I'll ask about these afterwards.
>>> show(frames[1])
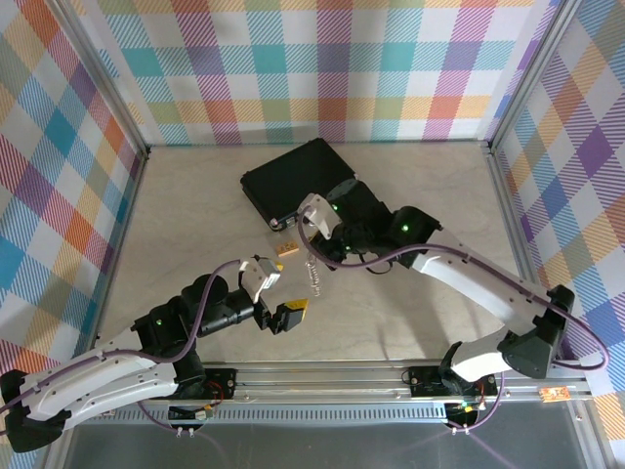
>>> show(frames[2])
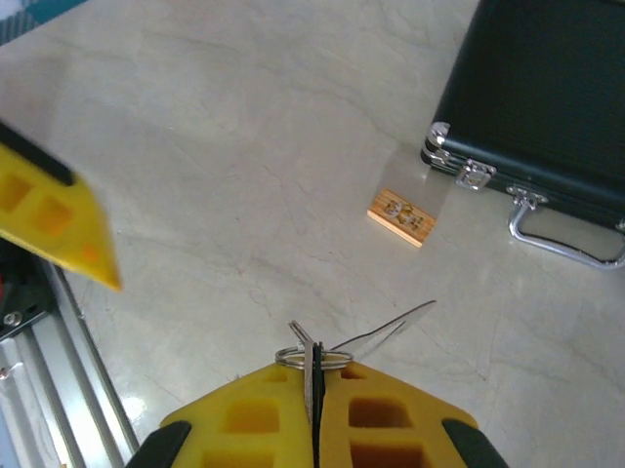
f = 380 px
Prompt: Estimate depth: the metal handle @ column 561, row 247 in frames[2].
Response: Maybe 0.345m.

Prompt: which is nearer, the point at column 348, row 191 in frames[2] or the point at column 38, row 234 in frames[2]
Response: The point at column 38, row 234 in frames[2] is nearer the lens.

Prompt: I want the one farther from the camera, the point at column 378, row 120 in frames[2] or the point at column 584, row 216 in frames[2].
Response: The point at column 378, row 120 in frames[2] is further away.

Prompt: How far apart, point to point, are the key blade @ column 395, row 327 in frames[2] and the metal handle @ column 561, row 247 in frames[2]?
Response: 0.167m or so.

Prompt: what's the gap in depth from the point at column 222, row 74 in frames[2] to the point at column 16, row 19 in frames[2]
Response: Just about 0.076m.

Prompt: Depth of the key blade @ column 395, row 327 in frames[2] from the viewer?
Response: 0.344m, roughly.

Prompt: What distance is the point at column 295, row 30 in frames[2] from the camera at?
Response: The depth is 0.454m.

